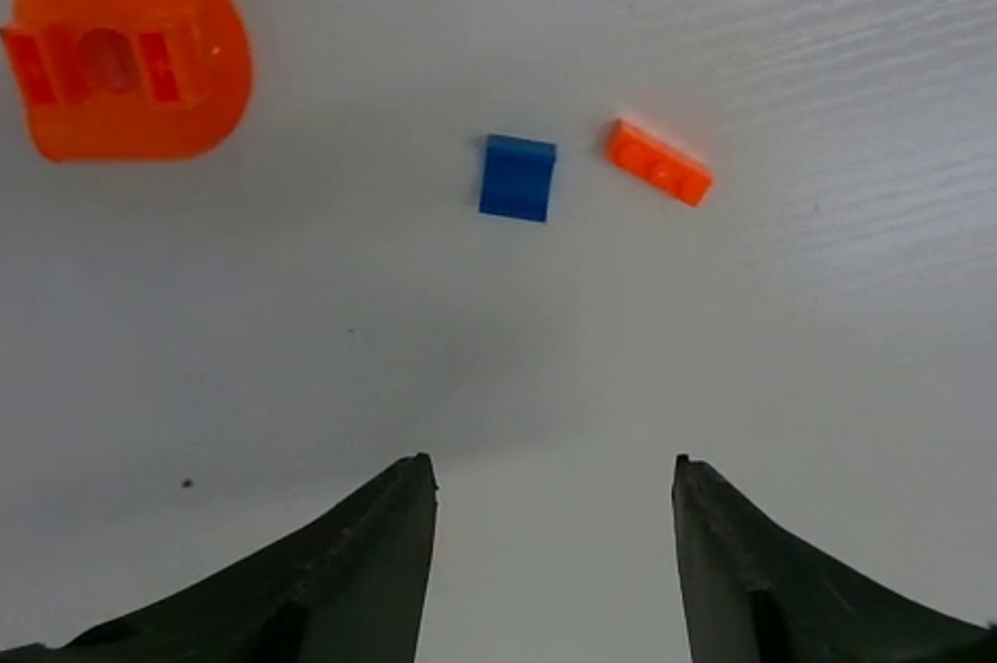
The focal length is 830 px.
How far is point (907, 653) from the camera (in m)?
0.044
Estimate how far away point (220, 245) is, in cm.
19.7
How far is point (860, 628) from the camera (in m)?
0.072
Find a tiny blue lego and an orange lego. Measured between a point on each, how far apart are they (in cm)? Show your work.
Tiny blue lego: at (518, 165), depth: about 18.6 cm
Orange lego: at (634, 150), depth: about 18.5 cm
Offset in the image plane: about 2.6 cm
Depth offset = 18.6 - 18.5 = 0.1 cm
Total distance = sqrt(offset in the image plane^2 + depth offset^2) = sqrt(2.6^2 + 0.1^2) = 2.6 cm
